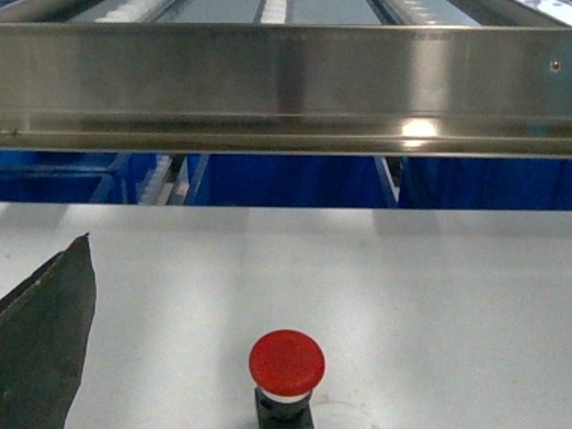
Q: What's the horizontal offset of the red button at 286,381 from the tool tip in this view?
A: 0.8 centimeters left
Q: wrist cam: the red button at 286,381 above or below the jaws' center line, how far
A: 18.3 centimeters down
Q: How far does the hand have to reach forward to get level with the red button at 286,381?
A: 11.8 centimeters
